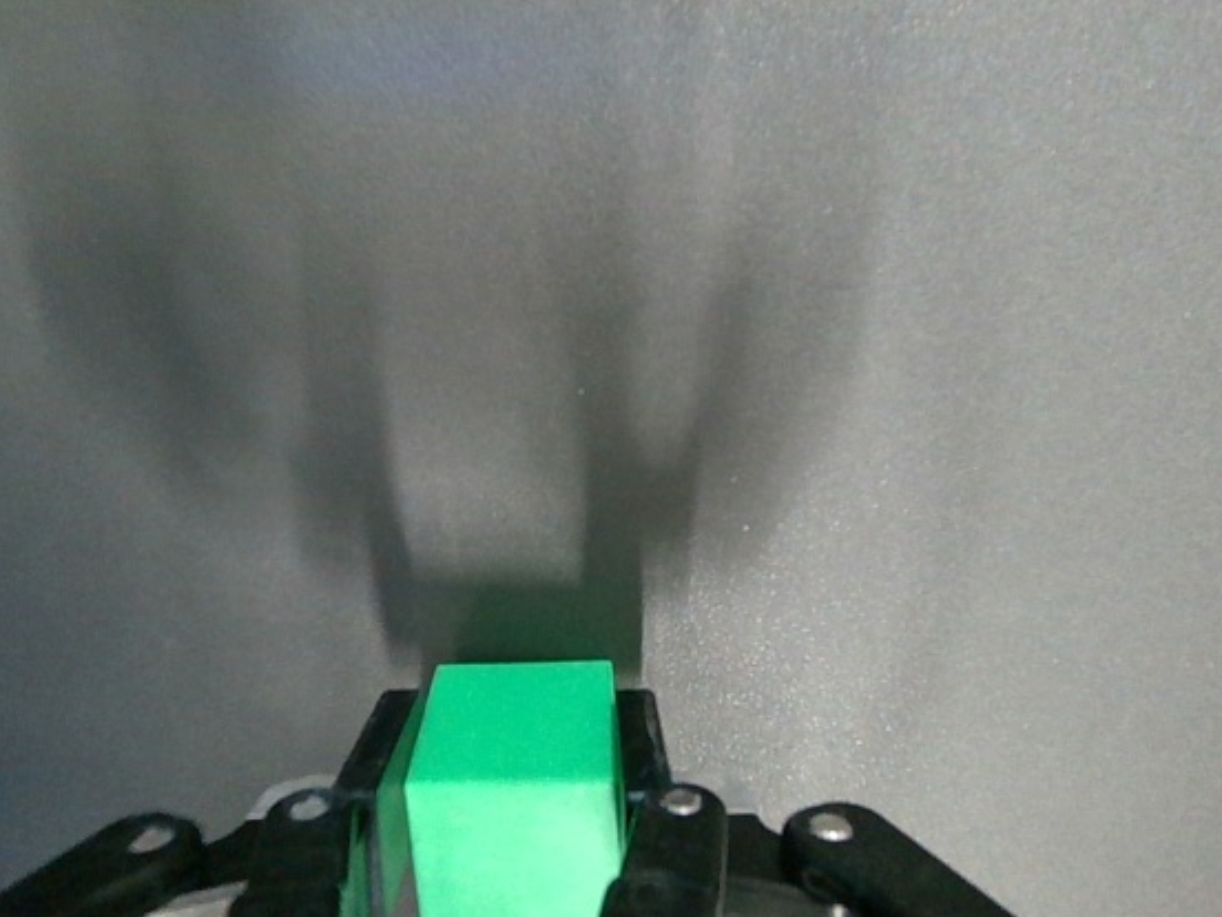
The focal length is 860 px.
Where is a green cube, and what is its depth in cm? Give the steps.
Position in the image: (514, 769)
Opposite edges: (408, 806), (621, 801)
Apparent span = √((621 − 408)² + (806 − 801)²) = 213 px
Actual span ≈ 3.1 cm
Depth = focal length × actual span / apparent span = 860 × 3.1 / 213 = 12.5 cm
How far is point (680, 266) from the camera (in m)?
0.14
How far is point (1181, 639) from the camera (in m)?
0.15
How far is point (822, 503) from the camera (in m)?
0.15
